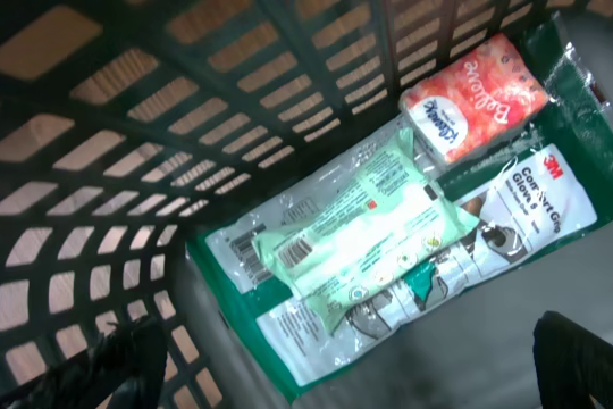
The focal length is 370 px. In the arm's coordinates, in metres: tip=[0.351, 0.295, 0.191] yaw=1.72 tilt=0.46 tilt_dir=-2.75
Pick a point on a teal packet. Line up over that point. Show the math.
Teal packet: at (338, 255)
Spot straight below the gripper: (382, 257)
Gap right in the image ≈ -0.028 m
Gap up in the image ≈ 0.000 m
Image right, in the arm's axes = (cos(yaw), sin(yaw)) = (cos(1.72), sin(1.72)) = (-0.149, 0.989)
Image up, in the arm's axes = (-sin(yaw), cos(yaw)) = (-0.989, -0.149)
Move = gap right × image right + gap up × image up = -0.028 × (-0.149, 0.989) + 0.000 × (-0.989, -0.149) = (0.004, -0.028) m
New position = tip + move = (0.351, 0.295) + (0.004, -0.028) = (0.355, 0.267) m
Length of the move = √(0.004² + (-0.028)²) = 0.028 m
Already lined up (within 0.02 m)? 0.028 ≥ 0.02, so no
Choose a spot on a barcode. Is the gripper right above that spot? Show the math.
Barcode: at (297, 249)
Spot straight below the gripper: (382, 257)
Gap right in the image ≈ -0.055 m
Gap up in the image ≈ 0.003 m
Image right, in the arm's axes = (cos(yaw), sin(yaw)) = (cos(1.72), sin(1.72)) = (-0.149, 0.989)
Image up, in the arm's axes = (-sin(yaw), cos(yaw)) = (-0.989, -0.149)
Move = gap right × image right + gap up × image up = -0.055 × (-0.149, 0.989) + 0.003 × (-0.989, -0.149) = (0.005, -0.055) m
New position = tip + move = (0.351, 0.295) + (0.005, -0.055) = (0.356, 0.240) m
Length of the move = √(0.005² + (-0.055)²) = 0.055 m
Lined up (within 0.02 m)? 0.055 ≥ 0.02, so no
